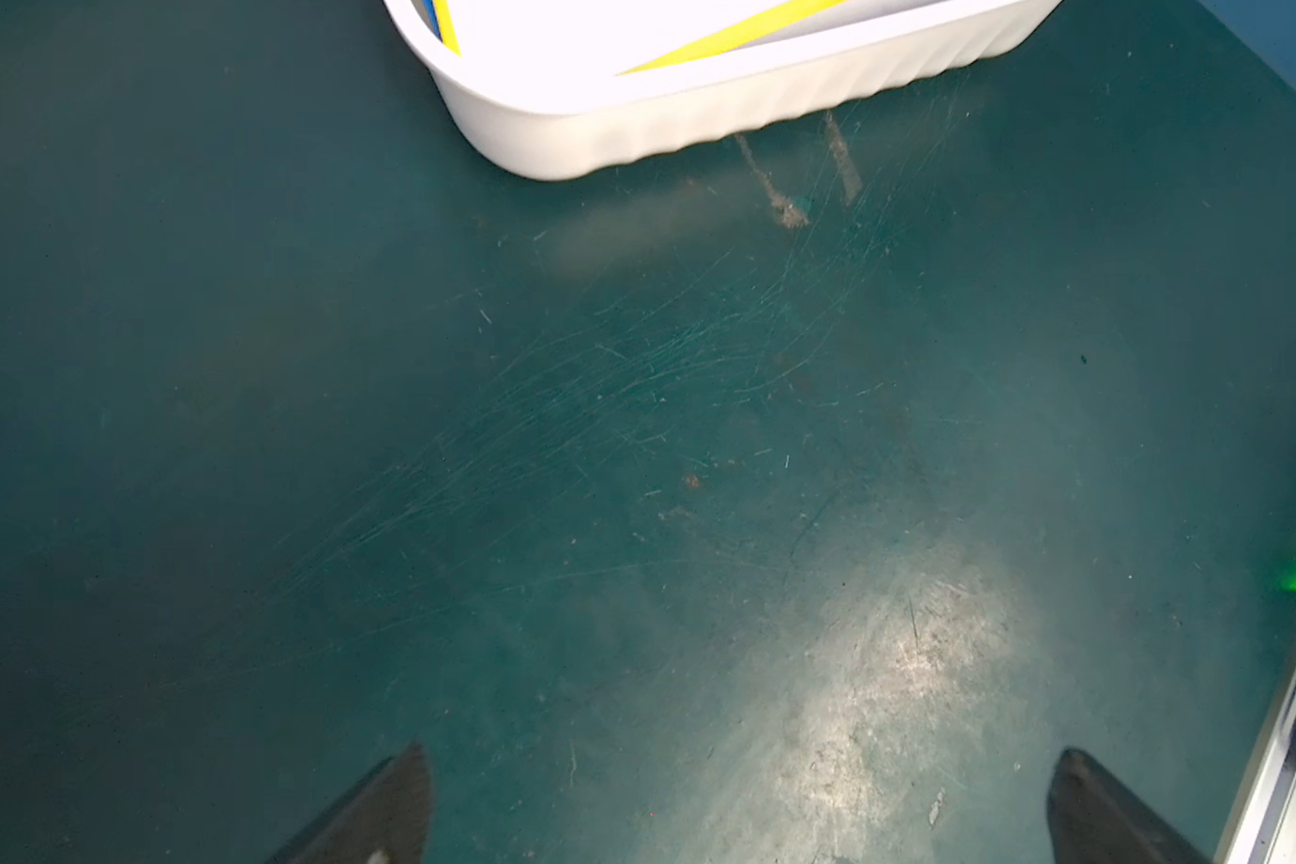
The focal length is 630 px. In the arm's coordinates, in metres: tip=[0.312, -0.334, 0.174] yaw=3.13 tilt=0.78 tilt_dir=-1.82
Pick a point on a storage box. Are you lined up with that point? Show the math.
Storage box: pixel (723, 117)
Where the gripper would land, going straight down: (641, 657)
Gap right in the picture ~ 0.025 m
Gap up in the picture ~ 0.209 m
Picture right, in the arm's axes = (cos(yaw), sin(yaw)) = (cos(3.13), sin(3.13)) = (-1.000, 0.012)
Picture up, in the arm's axes = (-sin(yaw), cos(yaw)) = (-0.012, -1.000)
Move = gap right * picture right + gap up * picture up = 0.025 * (-1.000, 0.012) + 0.209 * (-0.012, -1.000) = (-0.028, -0.209) m
Goal = tip + move = (0.312, -0.334) + (-0.028, -0.209) = (0.284, -0.543) m
Distance to move = sqrt((-0.028)**2 + (-0.209)**2) = 0.211 m
Lined up (within 0.02 m)? 0.211 >= 0.02, so no
